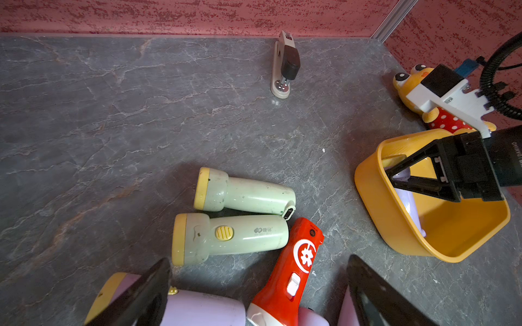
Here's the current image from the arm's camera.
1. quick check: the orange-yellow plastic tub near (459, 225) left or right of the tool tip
right
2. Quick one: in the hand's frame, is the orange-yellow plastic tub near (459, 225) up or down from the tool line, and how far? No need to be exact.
down by 13 cm
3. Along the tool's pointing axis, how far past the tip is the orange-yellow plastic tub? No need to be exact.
approximately 15 cm
